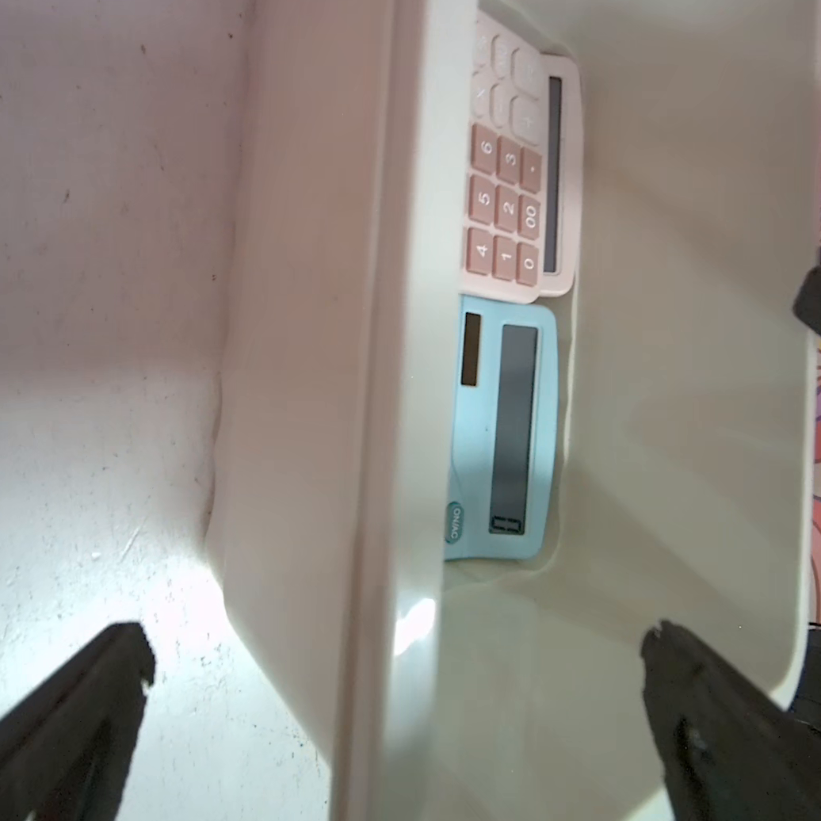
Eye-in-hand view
Input: During a left-to-right gripper sweep in the camera's view, is the pink calculator reached after or before the gripper's present spot?
Output: after
Input: Scanning the image from right to left, would you reach the pink calculator after or before the gripper?
Output: before
